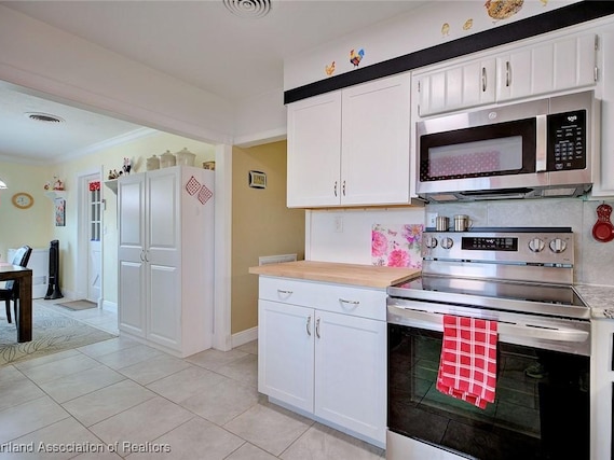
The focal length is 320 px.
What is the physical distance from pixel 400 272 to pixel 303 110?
131 centimetres

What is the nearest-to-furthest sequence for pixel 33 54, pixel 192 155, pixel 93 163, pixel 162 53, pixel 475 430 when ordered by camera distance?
pixel 475 430, pixel 33 54, pixel 162 53, pixel 192 155, pixel 93 163

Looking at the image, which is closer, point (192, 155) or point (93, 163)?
point (192, 155)

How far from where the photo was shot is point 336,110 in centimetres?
211

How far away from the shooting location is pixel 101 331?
3810 millimetres

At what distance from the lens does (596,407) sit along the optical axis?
1.16 metres

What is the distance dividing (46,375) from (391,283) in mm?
2883

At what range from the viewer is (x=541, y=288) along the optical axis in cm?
153

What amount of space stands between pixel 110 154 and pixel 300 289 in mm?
4342

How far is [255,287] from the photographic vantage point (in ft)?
11.5

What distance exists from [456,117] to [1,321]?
5.64 m

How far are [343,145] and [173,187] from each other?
178 centimetres

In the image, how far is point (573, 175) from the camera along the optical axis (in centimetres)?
135

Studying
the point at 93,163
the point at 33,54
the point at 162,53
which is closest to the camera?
the point at 33,54

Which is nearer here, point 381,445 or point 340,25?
point 381,445

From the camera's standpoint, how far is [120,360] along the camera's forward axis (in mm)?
2955

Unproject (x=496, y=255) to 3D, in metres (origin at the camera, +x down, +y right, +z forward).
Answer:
(0.14, 1.06, 1.73)

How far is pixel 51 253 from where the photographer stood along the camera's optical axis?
5578 mm

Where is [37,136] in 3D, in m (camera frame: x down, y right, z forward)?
(-1.29, -3.70, 4.52)

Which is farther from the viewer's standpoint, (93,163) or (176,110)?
(93,163)

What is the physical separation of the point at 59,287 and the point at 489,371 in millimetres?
6859

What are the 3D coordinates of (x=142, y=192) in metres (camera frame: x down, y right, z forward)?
(-0.39, -1.67, 3.32)

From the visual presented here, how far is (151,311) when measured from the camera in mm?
3255
